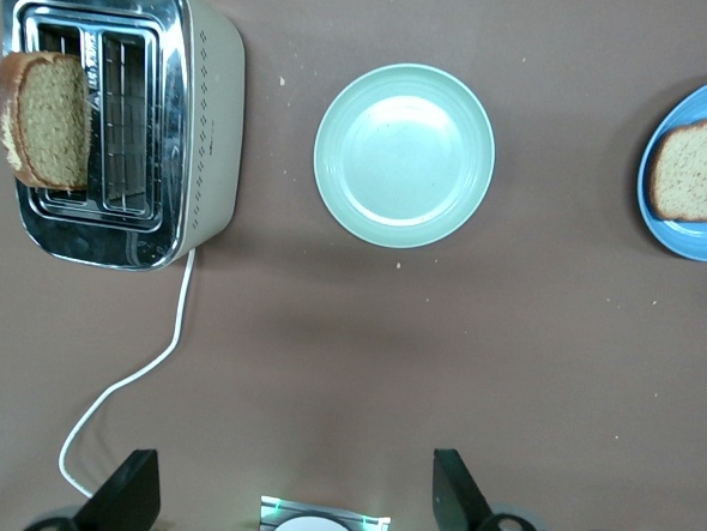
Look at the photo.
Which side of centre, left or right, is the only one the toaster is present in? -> left
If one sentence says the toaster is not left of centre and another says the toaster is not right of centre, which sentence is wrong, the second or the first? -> the first
